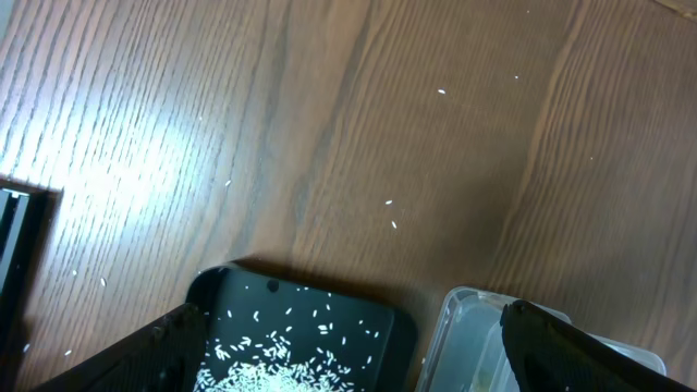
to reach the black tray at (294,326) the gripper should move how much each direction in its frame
The black tray at (294,326) is 2.0 inches left, 6.6 inches down and 6.3 inches forward.
